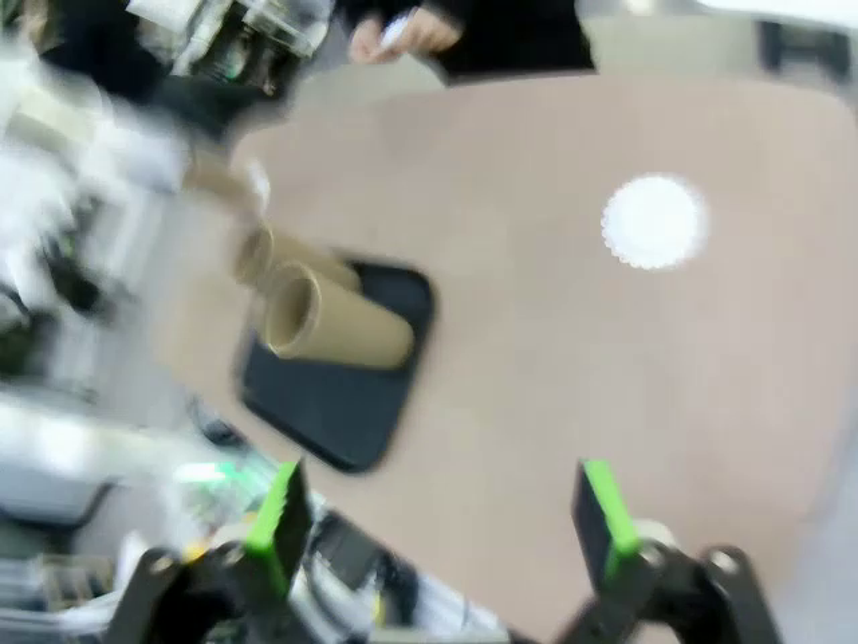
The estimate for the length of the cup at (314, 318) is 16.5 cm.
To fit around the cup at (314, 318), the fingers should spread 8.0 cm.
